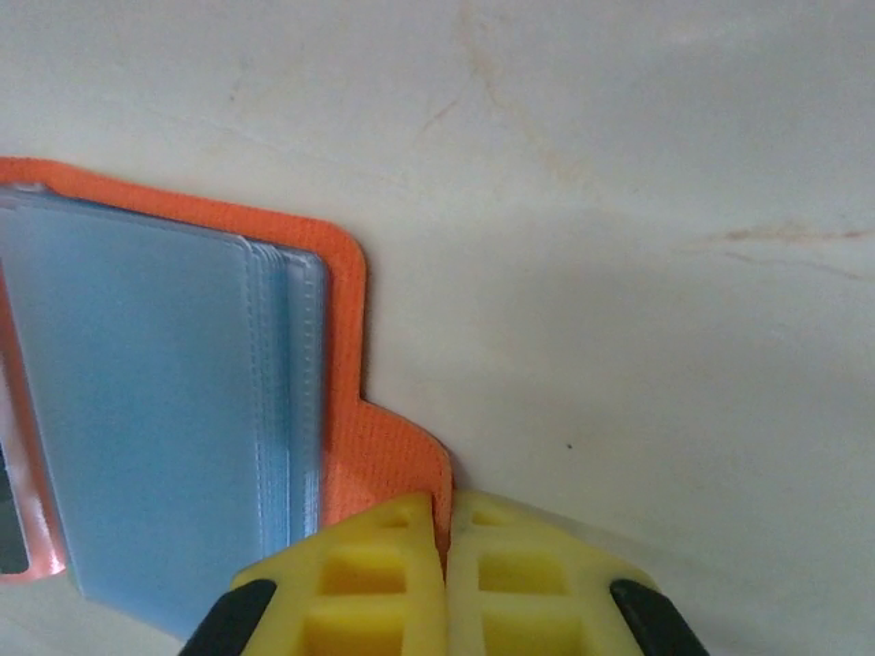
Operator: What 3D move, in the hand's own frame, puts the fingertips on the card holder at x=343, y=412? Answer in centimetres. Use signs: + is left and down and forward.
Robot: (1.7, -1.8, 0.6)
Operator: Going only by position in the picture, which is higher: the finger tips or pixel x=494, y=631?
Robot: the finger tips
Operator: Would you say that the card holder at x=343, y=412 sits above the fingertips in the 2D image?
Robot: yes
